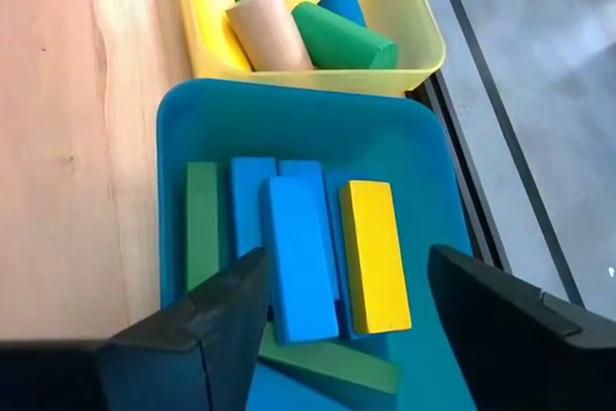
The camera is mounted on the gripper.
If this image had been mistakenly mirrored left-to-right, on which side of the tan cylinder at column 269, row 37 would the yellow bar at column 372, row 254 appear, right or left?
left
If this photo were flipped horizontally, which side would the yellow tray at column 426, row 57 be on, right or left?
left
